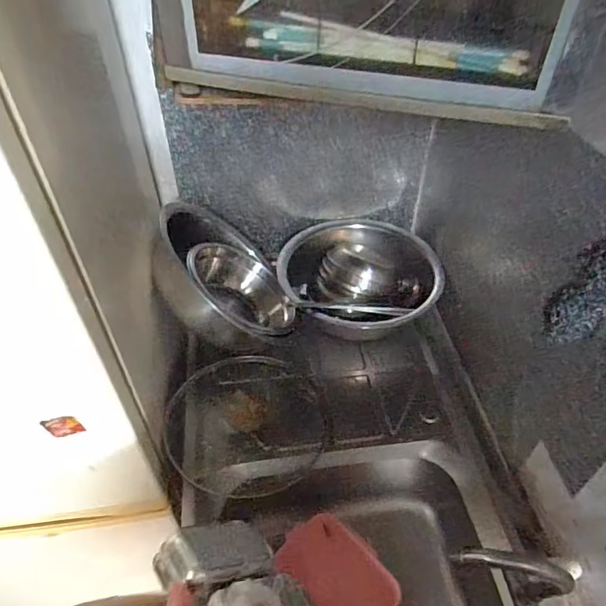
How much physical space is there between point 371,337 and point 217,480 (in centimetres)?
41.8

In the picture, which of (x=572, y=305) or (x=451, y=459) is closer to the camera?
(x=572, y=305)

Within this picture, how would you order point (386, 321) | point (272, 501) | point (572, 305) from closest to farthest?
point (572, 305), point (272, 501), point (386, 321)

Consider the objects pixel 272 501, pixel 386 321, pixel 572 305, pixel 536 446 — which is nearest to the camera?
pixel 572 305

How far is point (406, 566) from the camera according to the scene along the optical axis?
0.817 metres

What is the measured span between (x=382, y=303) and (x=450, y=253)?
0.185 metres

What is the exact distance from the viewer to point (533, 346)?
0.699m

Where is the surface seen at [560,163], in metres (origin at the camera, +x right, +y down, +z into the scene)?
(0.325, -0.174, 0.620)

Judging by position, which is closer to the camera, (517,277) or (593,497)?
(593,497)

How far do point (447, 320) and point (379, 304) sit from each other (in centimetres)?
15.6

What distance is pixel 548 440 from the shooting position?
0.670 m

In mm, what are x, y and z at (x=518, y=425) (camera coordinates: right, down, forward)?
(347, 199, 758)

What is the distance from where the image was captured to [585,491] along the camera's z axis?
59.2 cm

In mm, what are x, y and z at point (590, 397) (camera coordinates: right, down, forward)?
(352, 117, 576)

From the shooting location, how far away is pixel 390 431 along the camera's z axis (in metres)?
0.860

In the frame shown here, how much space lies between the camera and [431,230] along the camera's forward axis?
109.9cm

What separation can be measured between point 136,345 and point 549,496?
0.660 meters

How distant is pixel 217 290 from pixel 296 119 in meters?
0.371

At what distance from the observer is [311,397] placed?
0.901 meters

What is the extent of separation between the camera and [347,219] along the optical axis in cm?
117.0

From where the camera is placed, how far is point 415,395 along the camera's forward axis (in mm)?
926

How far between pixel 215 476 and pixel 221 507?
0.050 meters
